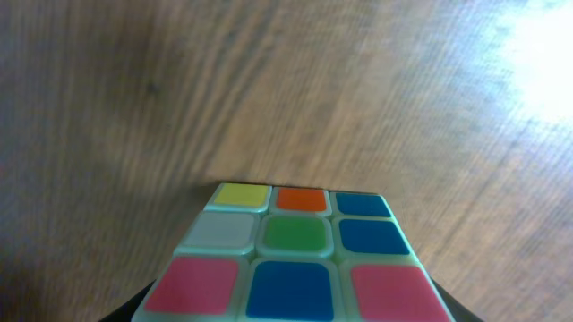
point column 239, row 296 depth from viewpoint	6.0 centimetres
greater camera distance (point column 108, row 192, point column 308, row 37)	point column 108, row 192
how much farther point column 141, row 222 is than point column 291, row 39	2.6 centimetres
measured distance point column 141, row 222 to point column 273, row 224	6.1 centimetres
point column 525, row 201 / point column 308, row 37 distance	8.9 centimetres
depth to point column 525, row 201	9.6 centimetres
depth reading for point column 273, row 224	8.2 centimetres
